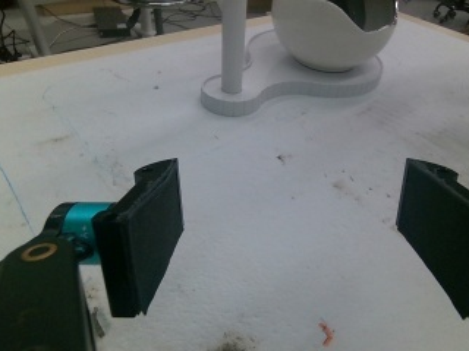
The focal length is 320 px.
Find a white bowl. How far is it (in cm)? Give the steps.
Pixel: (330, 44)
Edge pixels: (277, 35), (390, 35)
Size in pixels = 390 − 277 = 113 px
Actual size ≈ 11.6 cm
Distance from the camera = focal length × actual size / size in pixels = 320 × 11.6 / 113 = 32.8 cm
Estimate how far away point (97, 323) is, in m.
0.155
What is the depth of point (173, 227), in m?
0.098
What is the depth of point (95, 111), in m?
0.283
